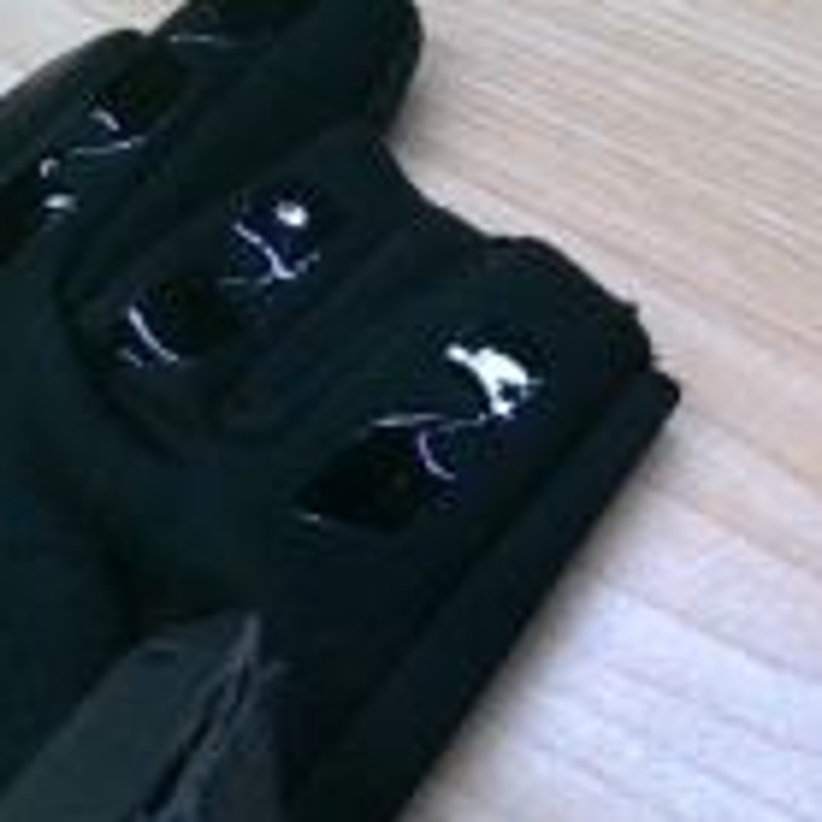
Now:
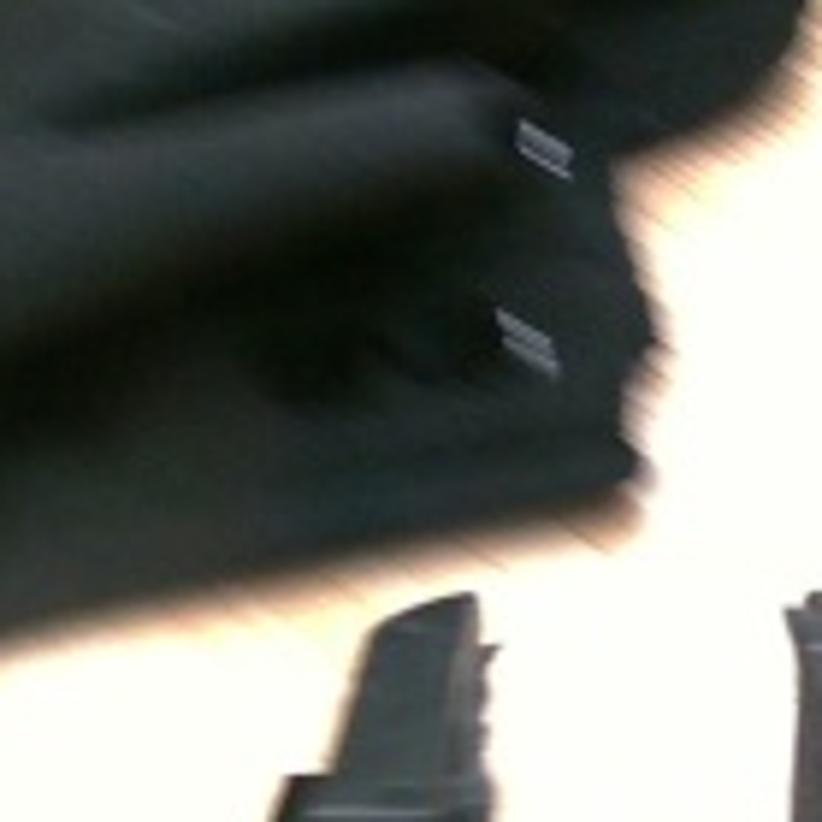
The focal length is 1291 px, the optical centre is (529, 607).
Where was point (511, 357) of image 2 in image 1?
moved
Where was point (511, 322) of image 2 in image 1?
moved
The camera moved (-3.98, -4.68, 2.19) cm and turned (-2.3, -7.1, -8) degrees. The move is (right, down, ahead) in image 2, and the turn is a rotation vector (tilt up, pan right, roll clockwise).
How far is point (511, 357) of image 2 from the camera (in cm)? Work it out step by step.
Same point in image 1: it moved, so can't triangulate
Depth: about 15.4 cm
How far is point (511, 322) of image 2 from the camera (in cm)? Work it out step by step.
Same point in image 1: it moved, so can't triangulate
Depth: about 15.6 cm
